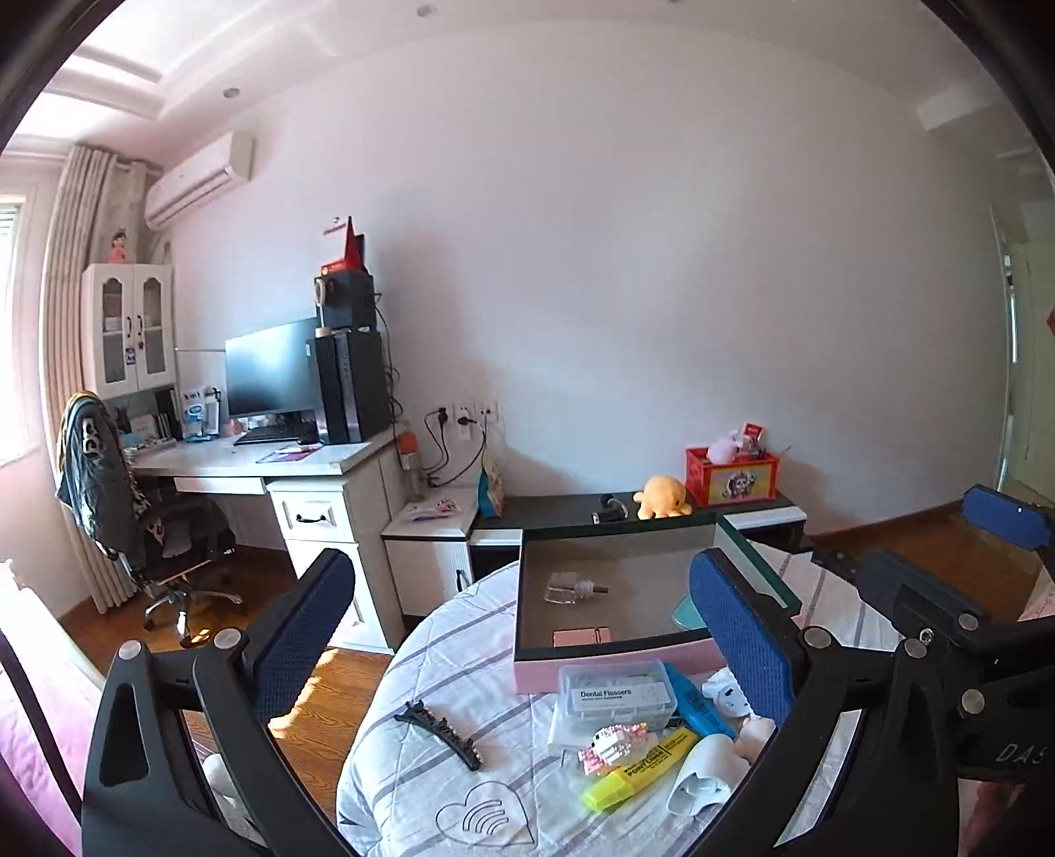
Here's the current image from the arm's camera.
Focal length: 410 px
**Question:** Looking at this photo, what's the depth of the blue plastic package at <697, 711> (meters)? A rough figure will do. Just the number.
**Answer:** 0.24

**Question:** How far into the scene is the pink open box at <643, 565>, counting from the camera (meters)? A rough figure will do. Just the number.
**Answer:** 0.51

